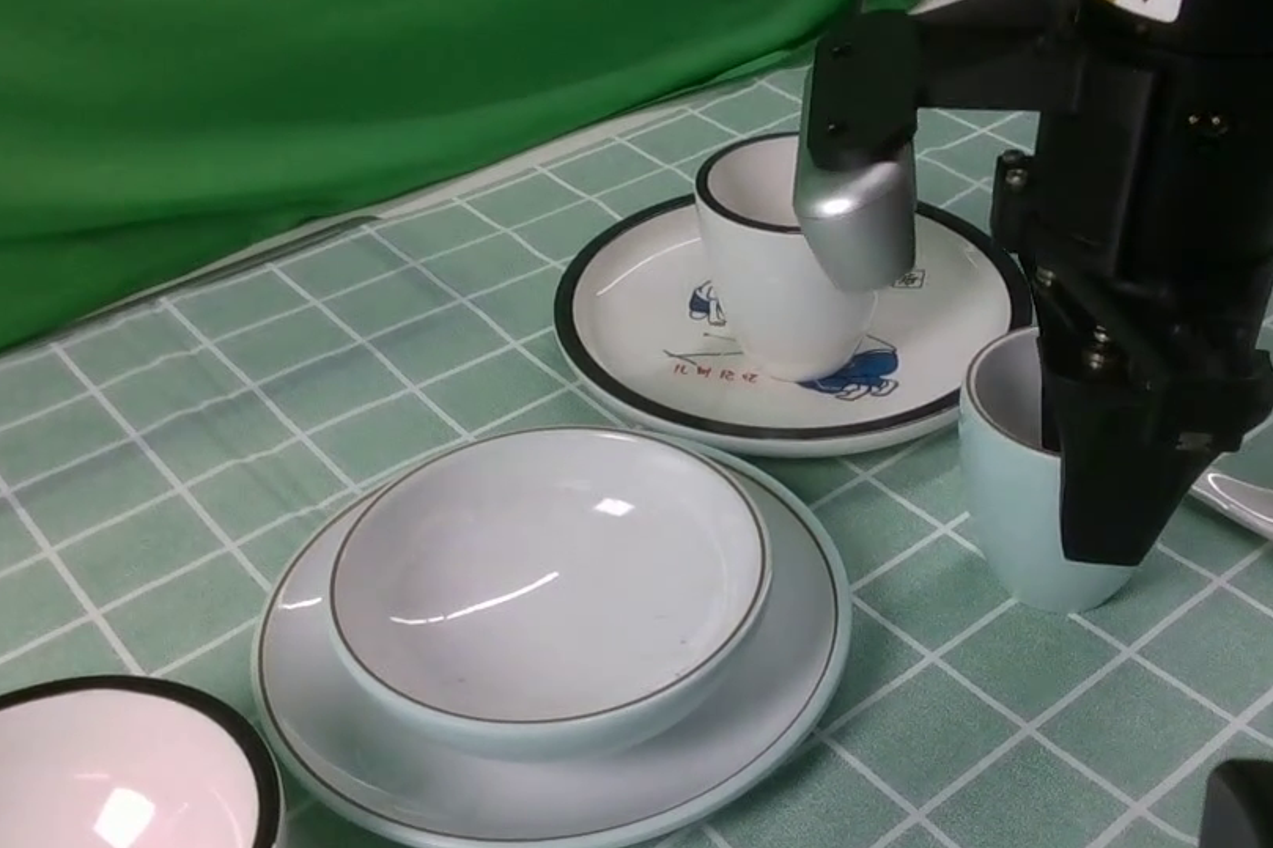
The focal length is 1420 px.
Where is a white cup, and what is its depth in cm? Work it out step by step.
Pixel: (798, 320)
Endpoints: (720, 149), (835, 372)
Size in pixels = sqrt((835 - 720)**2 + (372 - 149)**2) = 251 px
Physical size ~ 9.4 cm
Depth = focal length * physical size / size in pixels = 1420 * 9.4 / 251 = 53.2 cm
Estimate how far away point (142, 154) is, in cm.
59.2
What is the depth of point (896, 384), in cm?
55.0
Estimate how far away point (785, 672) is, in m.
0.42
